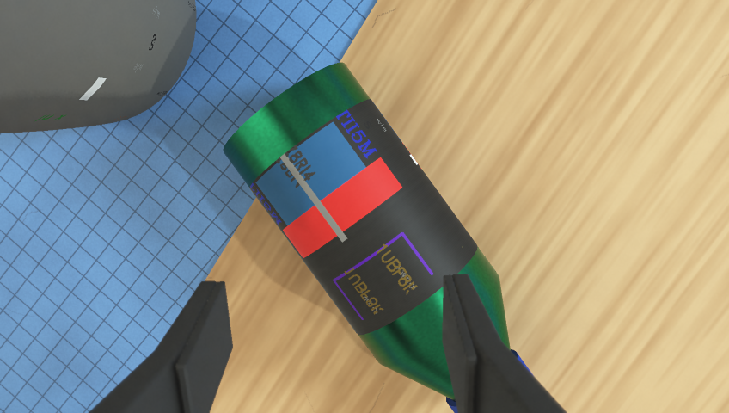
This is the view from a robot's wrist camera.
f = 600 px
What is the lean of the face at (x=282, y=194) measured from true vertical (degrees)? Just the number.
59

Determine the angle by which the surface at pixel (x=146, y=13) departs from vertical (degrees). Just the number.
3

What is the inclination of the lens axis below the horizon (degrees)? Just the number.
81

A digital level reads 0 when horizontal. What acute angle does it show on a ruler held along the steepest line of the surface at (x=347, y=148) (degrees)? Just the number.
29

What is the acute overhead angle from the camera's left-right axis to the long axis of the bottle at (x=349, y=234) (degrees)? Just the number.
54

